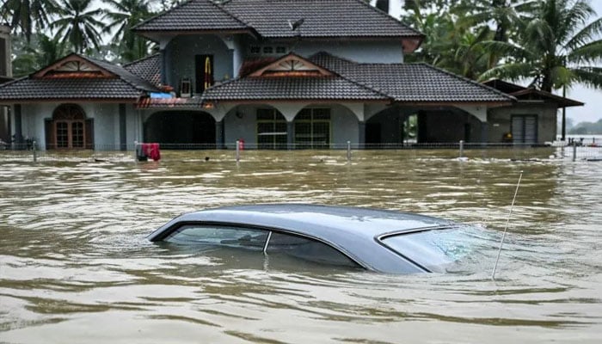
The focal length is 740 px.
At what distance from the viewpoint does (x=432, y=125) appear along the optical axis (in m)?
41.2

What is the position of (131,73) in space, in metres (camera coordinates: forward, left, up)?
(41.56, 9.58, 5.55)

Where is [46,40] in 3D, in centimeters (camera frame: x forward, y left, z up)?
(5053, 1742, 899)

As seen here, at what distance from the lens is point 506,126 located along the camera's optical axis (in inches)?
1550

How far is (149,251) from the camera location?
6.97 metres

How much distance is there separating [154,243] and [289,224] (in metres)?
1.96

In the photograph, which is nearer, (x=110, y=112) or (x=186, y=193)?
(x=186, y=193)

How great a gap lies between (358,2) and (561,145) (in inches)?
534

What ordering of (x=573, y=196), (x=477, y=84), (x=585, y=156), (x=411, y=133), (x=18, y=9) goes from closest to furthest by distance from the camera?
(x=573, y=196) → (x=585, y=156) → (x=477, y=84) → (x=18, y=9) → (x=411, y=133)

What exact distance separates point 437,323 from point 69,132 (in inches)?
1368

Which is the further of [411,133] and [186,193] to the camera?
[411,133]

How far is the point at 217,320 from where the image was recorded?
4.75 metres

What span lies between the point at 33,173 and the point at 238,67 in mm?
19311

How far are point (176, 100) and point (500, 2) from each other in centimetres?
2277

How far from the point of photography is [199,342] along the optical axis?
4.28 m

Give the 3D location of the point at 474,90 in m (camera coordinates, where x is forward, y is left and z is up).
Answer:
(35.78, -8.41, 3.94)

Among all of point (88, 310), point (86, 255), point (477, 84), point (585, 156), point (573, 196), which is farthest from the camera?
point (477, 84)

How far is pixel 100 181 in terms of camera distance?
17.6 meters

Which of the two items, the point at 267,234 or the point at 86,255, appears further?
the point at 86,255

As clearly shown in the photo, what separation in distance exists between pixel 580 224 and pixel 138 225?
584 centimetres

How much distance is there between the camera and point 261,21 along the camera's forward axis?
40.4m

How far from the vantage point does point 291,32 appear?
38.9 m

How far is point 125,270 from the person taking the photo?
639 centimetres
